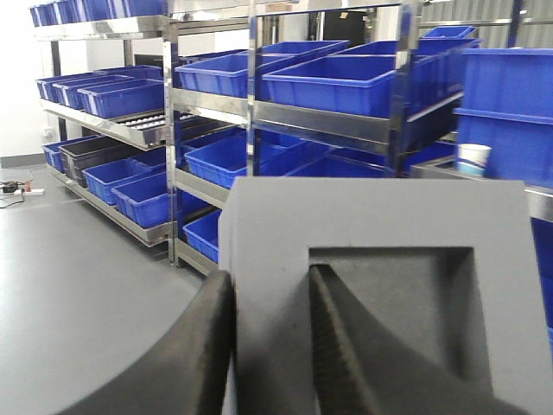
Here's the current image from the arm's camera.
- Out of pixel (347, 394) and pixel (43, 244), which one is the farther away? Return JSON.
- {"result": "pixel (43, 244)"}
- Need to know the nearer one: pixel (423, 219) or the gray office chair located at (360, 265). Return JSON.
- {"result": null}
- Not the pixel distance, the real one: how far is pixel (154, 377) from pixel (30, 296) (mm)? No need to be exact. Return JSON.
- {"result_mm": 2343}
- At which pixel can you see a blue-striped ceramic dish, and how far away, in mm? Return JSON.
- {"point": null, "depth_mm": null}
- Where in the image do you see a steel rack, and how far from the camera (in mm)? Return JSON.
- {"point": [253, 112], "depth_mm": 1638}
